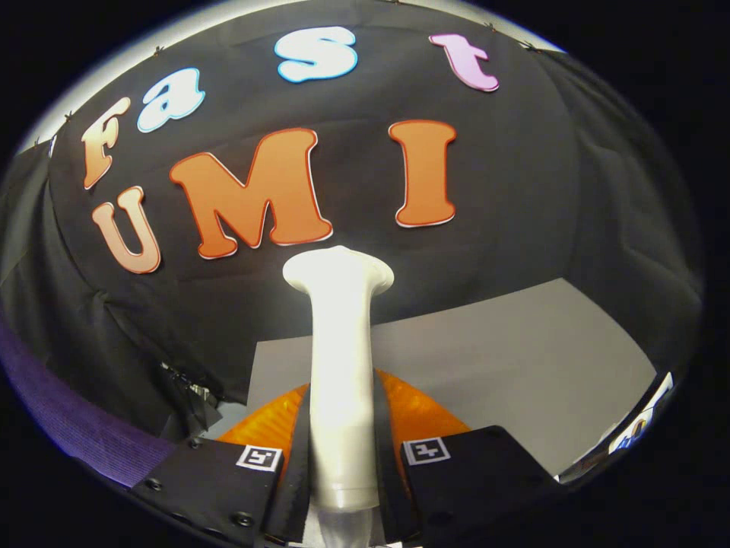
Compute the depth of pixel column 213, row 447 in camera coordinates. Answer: 5.1cm
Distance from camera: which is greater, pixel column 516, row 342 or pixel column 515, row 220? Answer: pixel column 515, row 220
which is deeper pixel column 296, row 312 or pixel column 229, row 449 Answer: pixel column 296, row 312
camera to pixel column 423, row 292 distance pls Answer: 74.7cm
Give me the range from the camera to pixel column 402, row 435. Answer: 7.6cm
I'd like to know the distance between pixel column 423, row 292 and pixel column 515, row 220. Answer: 39.0cm
